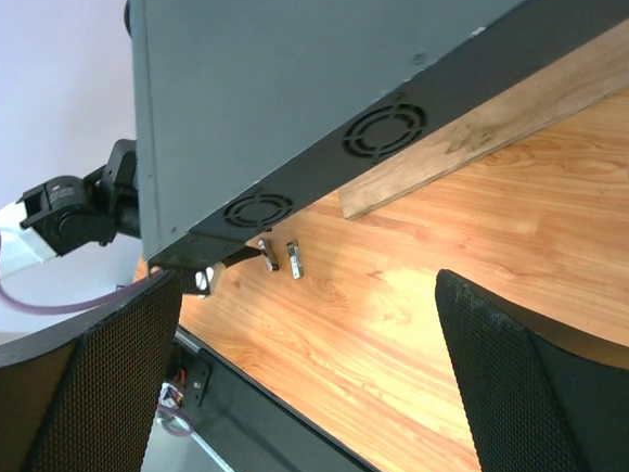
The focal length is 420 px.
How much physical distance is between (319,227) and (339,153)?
1.304 feet

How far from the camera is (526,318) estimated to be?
9.9 centimetres

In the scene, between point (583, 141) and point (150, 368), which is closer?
point (150, 368)

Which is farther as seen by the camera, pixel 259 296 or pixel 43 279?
pixel 43 279

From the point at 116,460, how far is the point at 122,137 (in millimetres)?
906

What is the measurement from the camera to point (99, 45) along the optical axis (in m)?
0.815

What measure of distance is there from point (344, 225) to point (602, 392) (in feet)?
1.613

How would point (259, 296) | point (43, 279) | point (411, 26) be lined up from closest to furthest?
point (411, 26)
point (259, 296)
point (43, 279)

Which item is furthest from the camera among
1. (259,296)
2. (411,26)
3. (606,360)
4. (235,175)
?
(259,296)

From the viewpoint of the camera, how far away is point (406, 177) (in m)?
0.494

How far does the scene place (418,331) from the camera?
464 mm

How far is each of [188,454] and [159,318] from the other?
655mm

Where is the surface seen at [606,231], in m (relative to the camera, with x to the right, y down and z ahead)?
(0.255, -0.004, 0.364)

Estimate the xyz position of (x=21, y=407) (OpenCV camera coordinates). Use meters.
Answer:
(-0.048, 0.028, 0.069)

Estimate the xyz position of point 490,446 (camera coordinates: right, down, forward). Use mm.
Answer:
(45, 54, 109)

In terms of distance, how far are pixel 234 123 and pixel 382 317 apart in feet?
1.122

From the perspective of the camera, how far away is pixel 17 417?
2.68 inches

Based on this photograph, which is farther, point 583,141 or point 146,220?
point 583,141

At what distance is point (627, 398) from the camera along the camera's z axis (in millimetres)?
61

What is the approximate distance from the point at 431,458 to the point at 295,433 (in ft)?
0.608

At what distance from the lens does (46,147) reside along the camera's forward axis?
79.0 centimetres

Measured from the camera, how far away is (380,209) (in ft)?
1.717

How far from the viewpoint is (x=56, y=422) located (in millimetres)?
78
